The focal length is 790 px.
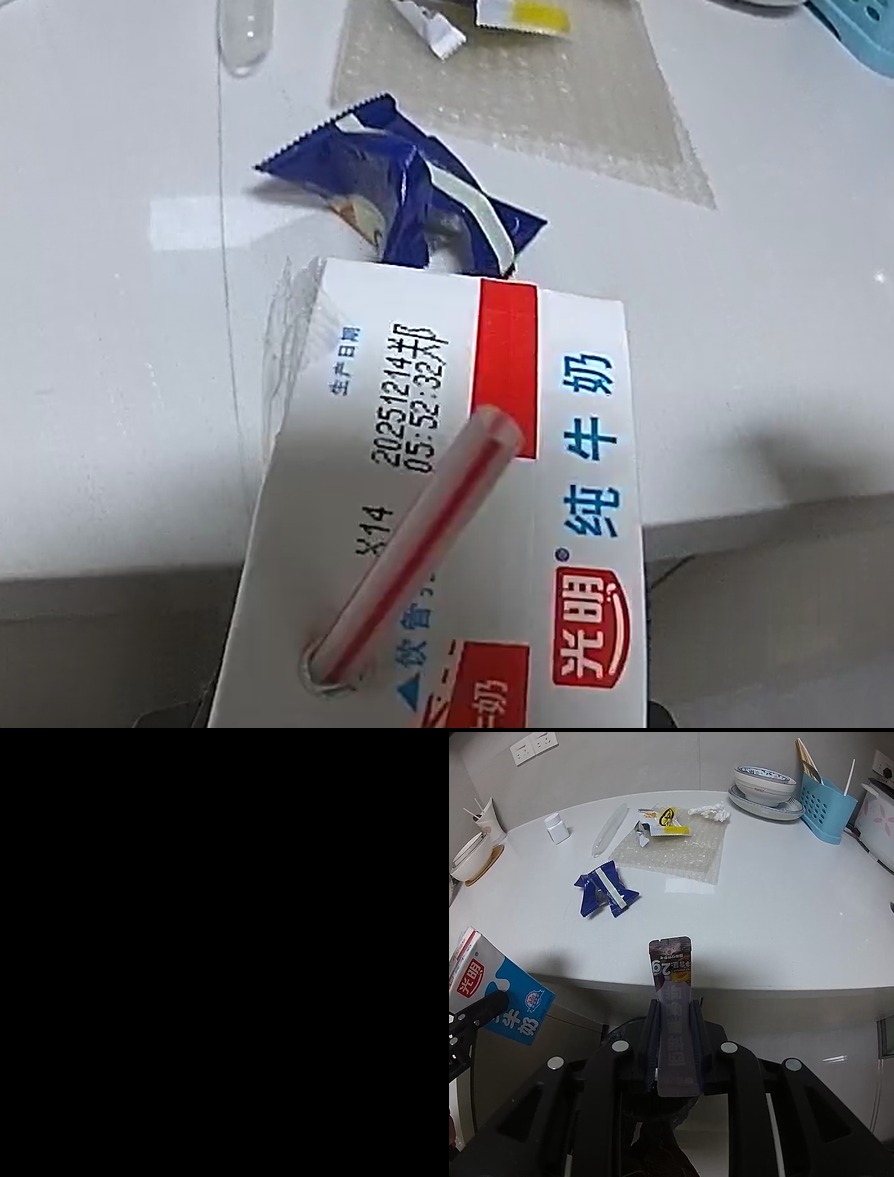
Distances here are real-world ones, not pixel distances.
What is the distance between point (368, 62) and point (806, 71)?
317 mm

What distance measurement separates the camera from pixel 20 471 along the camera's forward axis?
20.6 centimetres

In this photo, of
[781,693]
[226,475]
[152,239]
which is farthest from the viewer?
[781,693]

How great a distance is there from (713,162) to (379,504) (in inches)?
13.72

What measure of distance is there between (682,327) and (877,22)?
0.411 metres

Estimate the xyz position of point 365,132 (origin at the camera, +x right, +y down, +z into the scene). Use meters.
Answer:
(-0.029, -0.087, 0.287)

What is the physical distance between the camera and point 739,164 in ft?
1.246

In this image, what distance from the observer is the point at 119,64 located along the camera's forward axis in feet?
1.057

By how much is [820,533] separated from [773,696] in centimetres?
96.3

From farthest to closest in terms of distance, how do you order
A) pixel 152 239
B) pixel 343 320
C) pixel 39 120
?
pixel 39 120, pixel 152 239, pixel 343 320

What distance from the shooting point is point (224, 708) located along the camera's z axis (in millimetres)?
63

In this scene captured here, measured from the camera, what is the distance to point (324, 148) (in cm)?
27.1

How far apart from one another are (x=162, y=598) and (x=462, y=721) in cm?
17.0

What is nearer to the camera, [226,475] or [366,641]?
[366,641]

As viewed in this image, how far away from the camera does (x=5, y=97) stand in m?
0.297

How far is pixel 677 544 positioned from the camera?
0.263 meters

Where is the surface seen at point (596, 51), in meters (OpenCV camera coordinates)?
(0.082, -0.171, 0.405)

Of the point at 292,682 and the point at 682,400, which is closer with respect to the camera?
the point at 292,682

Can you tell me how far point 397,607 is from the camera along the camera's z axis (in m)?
0.068

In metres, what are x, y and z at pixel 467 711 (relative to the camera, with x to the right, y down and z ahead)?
(0.002, 0.031, 0.066)

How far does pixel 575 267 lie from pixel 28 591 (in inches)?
8.81

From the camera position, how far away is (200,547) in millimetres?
207

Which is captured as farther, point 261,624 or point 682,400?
point 682,400
